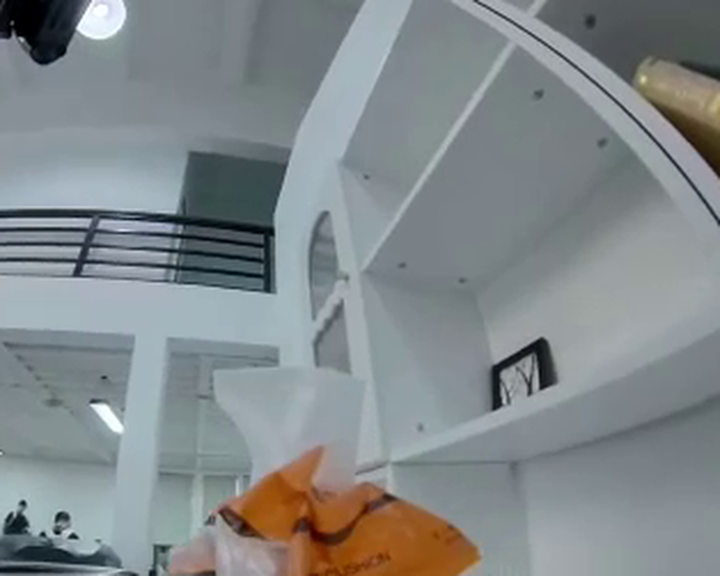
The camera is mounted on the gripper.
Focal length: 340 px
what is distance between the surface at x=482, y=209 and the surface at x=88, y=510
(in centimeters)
587.4cm

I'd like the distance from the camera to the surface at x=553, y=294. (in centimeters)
I'd estimate 53.8cm.

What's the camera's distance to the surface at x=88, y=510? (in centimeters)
I'd say 326.3cm.

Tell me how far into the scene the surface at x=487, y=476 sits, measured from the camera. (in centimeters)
Somewhere near 47.4cm.

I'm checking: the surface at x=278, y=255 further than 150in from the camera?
No

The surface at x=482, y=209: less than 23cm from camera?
No

